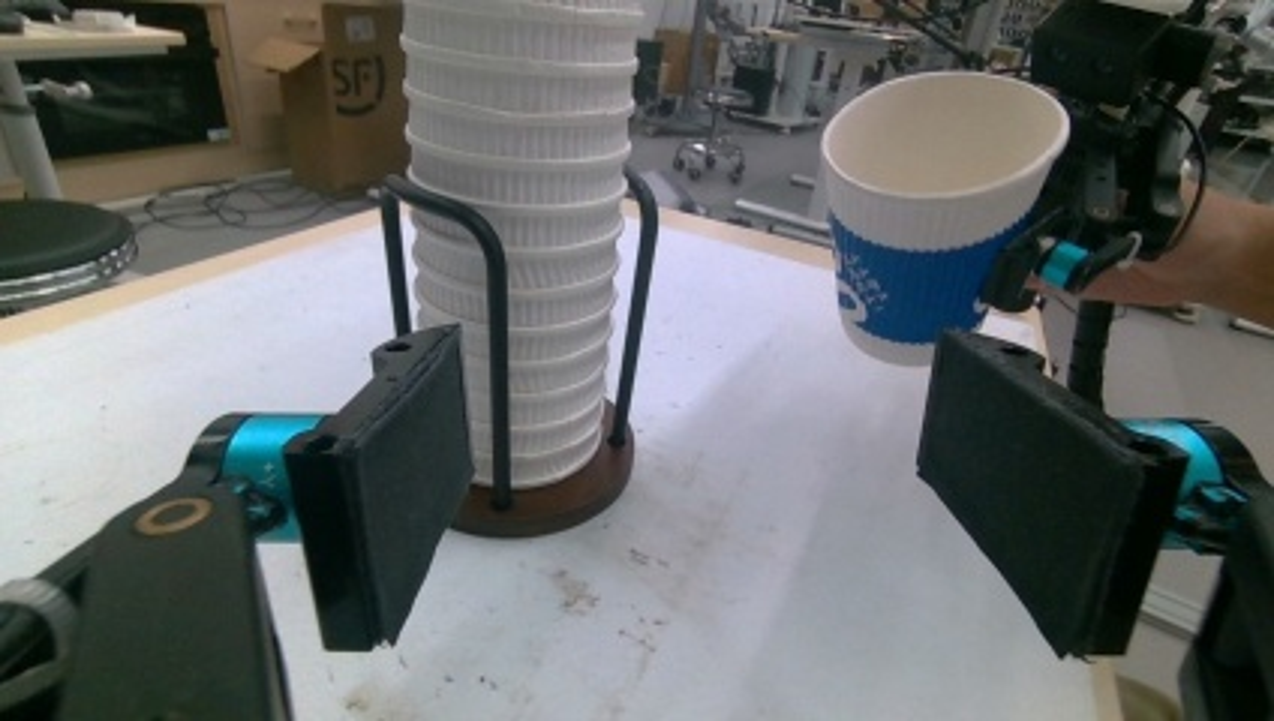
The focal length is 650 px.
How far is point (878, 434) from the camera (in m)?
0.35
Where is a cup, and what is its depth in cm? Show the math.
Location: (944, 142)
Endpoints: (852, 336), (975, 72)
Apparent size = √((975 − 852)² + (336 − 72)²) = 291 px
True size ≈ 10.5 cm
Depth = focal length × true size / apparent size = 650 × 10.5 / 291 = 23.5 cm
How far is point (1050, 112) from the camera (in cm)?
21.3
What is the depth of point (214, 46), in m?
2.28
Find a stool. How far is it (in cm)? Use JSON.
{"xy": [67, 247], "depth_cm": 91.5}
